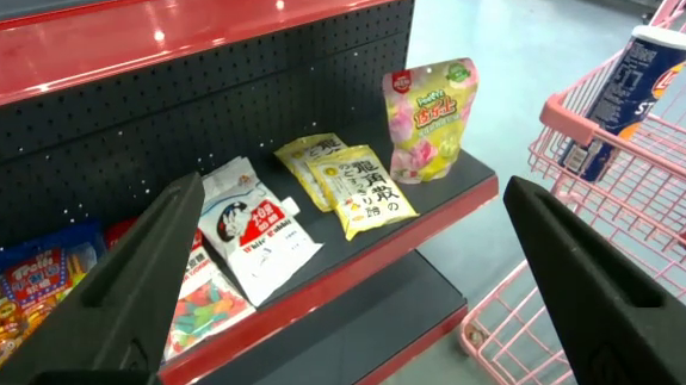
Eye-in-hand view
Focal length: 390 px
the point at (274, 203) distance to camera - 62.3 cm.
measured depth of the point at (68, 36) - 22.7 cm.
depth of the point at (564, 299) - 10.5 cm.
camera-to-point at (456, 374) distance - 93.9 cm.
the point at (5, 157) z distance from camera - 51.1 cm.
